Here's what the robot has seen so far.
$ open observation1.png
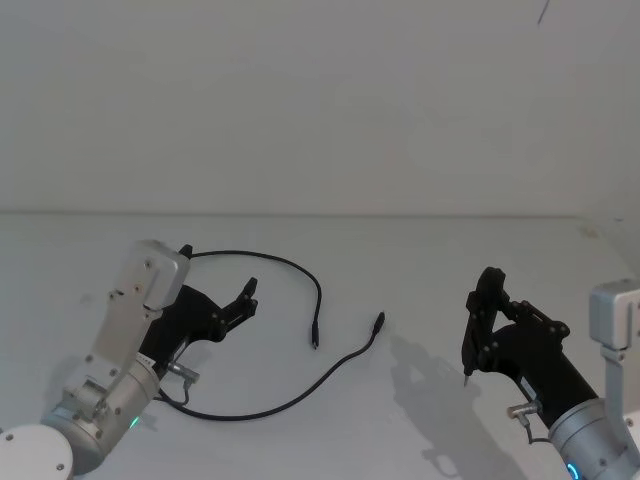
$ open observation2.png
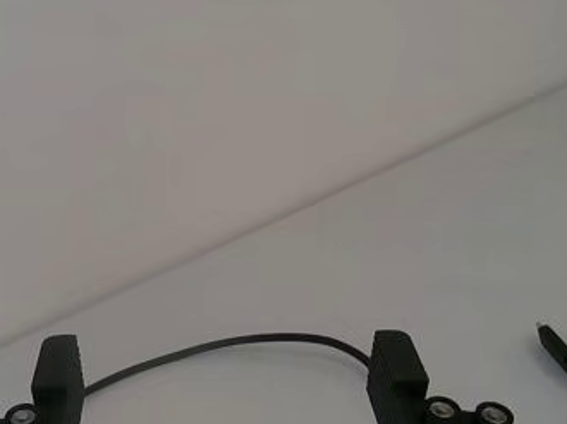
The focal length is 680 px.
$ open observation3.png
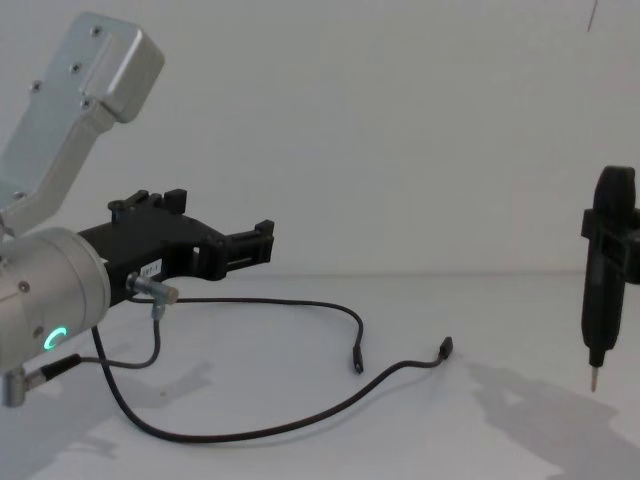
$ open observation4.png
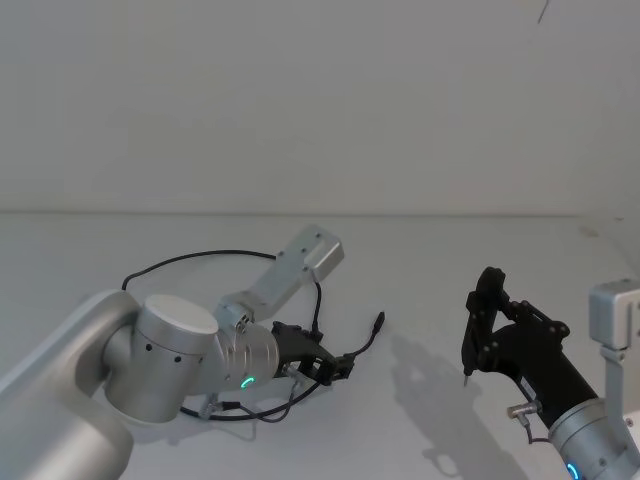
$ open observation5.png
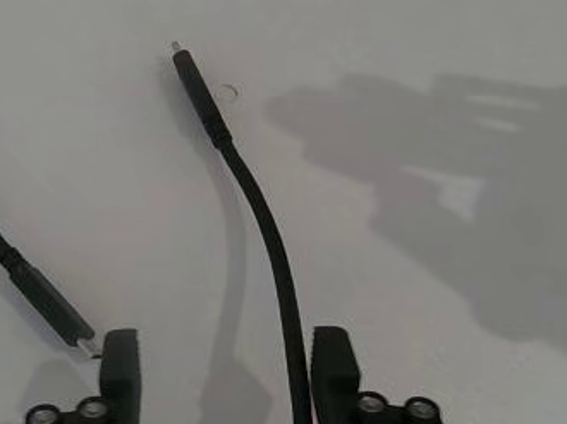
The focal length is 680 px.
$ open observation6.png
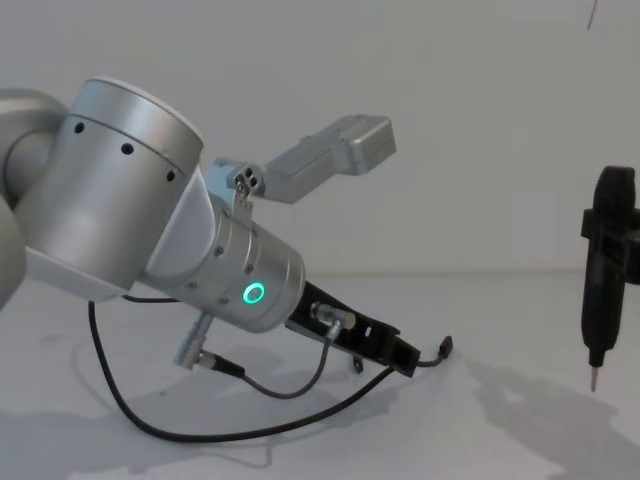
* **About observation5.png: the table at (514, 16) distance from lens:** 29.0 cm
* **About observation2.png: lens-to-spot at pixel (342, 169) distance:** 61.2 cm
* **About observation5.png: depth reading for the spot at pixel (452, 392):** 20.0 cm
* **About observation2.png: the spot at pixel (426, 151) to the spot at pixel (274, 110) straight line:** 18.7 cm
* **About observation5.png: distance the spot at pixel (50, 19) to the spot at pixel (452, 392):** 18.3 cm
